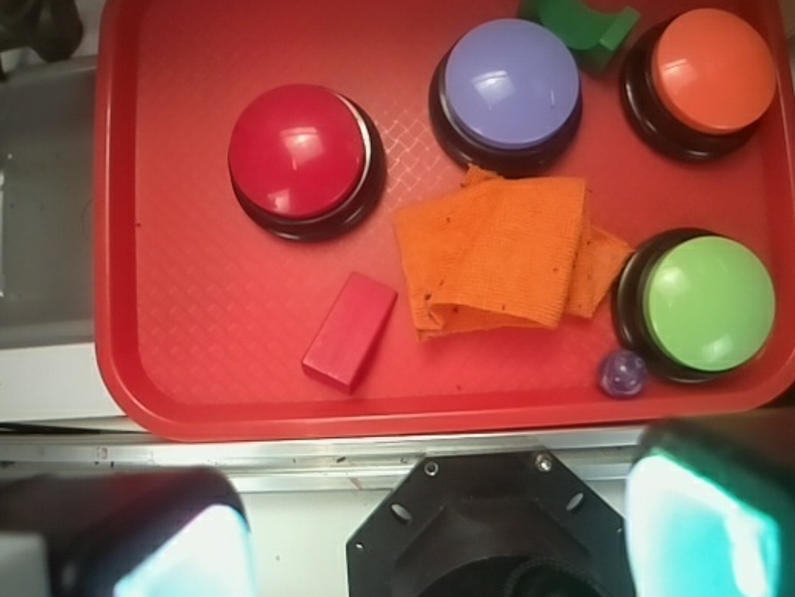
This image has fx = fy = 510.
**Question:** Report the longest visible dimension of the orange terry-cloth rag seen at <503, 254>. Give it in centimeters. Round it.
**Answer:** 13 cm

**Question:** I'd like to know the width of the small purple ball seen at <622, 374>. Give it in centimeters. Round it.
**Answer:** 3 cm

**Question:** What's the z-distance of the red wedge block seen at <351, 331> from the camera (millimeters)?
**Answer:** 291 mm

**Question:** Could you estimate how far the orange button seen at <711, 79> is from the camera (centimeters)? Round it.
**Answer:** 27 cm

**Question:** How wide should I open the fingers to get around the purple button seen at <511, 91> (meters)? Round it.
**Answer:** 0.08 m

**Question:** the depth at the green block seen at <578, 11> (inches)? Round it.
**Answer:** 11 in

